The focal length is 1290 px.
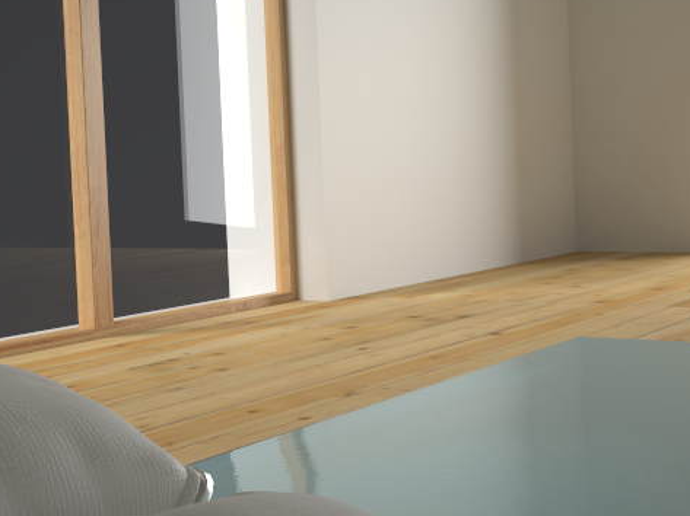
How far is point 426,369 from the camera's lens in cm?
298

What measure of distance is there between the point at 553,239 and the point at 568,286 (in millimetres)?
1362

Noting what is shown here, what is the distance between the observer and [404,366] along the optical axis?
3028 millimetres

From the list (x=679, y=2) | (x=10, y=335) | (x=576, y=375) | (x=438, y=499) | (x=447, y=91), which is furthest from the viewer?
(x=679, y=2)

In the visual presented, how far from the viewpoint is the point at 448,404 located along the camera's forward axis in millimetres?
2557

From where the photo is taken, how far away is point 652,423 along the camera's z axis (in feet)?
7.66

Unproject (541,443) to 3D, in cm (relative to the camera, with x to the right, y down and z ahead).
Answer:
(32, 31, 220)

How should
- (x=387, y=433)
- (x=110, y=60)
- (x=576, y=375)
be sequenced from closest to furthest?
(x=387, y=433) → (x=576, y=375) → (x=110, y=60)

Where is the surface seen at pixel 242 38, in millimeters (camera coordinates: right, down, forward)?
(-340, -733, 4283)

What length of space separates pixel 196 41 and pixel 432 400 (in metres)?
1.88

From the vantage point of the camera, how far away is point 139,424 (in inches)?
96.0

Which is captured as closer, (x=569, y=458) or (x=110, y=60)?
(x=569, y=458)

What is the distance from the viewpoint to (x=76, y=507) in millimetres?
433

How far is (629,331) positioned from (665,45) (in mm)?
2758

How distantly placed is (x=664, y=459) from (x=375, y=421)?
553 millimetres

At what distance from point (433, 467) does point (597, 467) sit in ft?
0.81

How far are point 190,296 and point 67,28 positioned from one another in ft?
3.13

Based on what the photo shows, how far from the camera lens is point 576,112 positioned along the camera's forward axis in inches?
242

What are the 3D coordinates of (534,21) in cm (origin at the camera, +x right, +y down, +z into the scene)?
(84, -106, 583)

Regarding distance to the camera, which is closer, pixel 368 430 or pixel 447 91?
pixel 368 430

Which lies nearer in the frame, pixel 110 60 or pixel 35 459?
pixel 35 459

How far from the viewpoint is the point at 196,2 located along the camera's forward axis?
4076 mm

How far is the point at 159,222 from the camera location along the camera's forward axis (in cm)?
394
